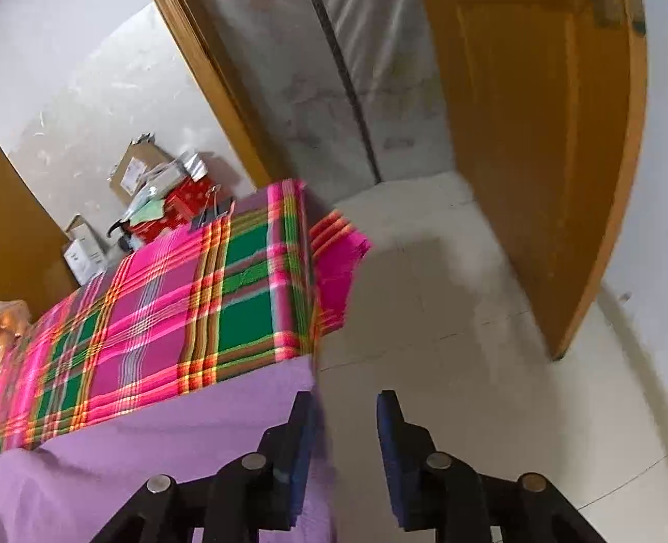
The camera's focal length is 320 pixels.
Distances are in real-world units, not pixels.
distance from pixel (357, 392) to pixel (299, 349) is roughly 30.0 in
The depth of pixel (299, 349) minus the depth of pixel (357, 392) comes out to -27.3 in.
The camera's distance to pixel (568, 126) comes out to 16.2 in.
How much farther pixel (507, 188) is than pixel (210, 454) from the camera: 27.8 in.
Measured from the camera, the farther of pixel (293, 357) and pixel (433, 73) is pixel (433, 73).
